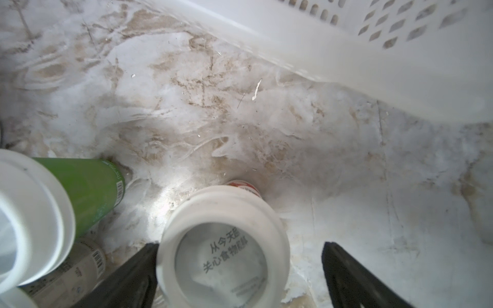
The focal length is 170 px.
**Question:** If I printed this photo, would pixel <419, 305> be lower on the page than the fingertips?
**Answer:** Yes.

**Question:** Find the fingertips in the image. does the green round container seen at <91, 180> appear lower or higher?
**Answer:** Higher.

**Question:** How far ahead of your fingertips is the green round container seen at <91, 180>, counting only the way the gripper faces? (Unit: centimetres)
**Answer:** 4.1 centimetres.

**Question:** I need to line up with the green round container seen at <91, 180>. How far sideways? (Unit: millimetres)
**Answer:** Left 111 millimetres.

